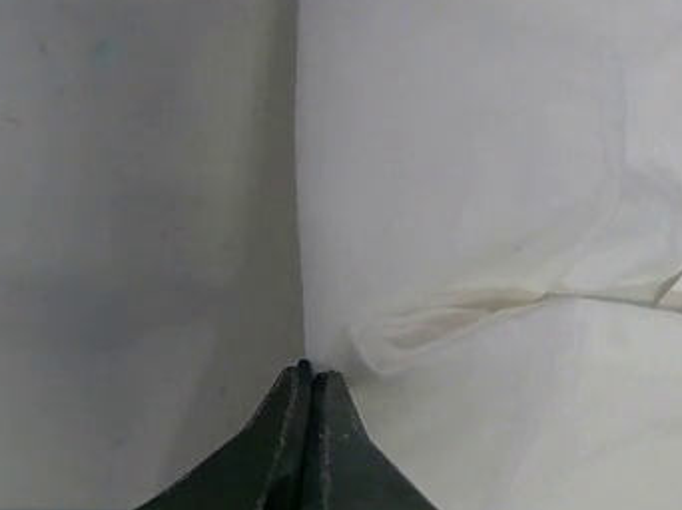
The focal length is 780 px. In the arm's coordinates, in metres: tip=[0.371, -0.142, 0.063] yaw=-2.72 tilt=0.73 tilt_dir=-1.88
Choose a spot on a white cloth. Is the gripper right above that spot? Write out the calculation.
White cloth: at (611, 46)
Where the gripper would land: (217, 302)
Offset right in the picture ≈ 0.117 m
Offset up in the picture ≈ 0.058 m
Picture right, in the arm's axes = (cos(yaw), sin(yaw)) = (cos(-2.72), sin(-2.72)) = (-0.912, -0.409)
Picture up, in the arm's axes = (-sin(yaw), cos(yaw)) = (0.409, -0.912)
Move = offset right × picture right + offset up × picture up = 0.117 × (-0.912, -0.409) + 0.058 × (0.409, -0.912) = (-0.083, -0.101) m
New position = tip + move = (0.371, -0.142) + (-0.083, -0.101) = (0.288, -0.243) m
Distance to move = √((-0.083)² + (-0.101)²) = 0.131 m
Lined up (within 0.02 m)? 0.131 ≥ 0.02, so no
